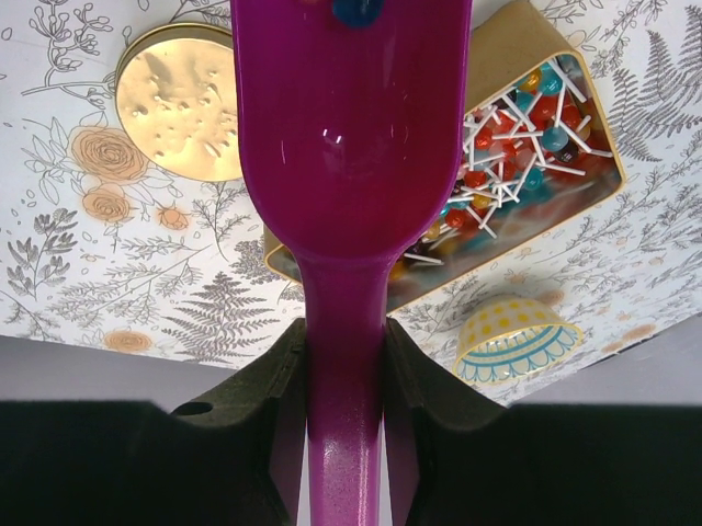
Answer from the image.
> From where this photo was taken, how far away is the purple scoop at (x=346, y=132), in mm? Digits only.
107
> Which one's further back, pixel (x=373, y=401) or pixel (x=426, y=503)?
pixel (x=373, y=401)
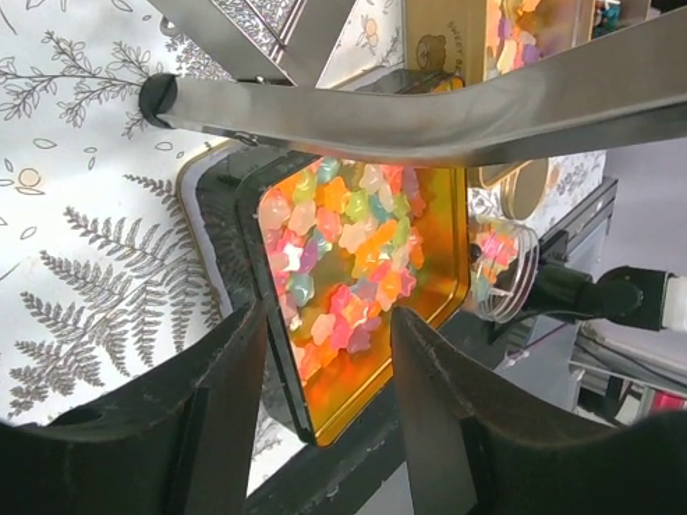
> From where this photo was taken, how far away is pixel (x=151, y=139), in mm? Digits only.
237
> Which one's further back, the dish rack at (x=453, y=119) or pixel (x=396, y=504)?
pixel (x=396, y=504)
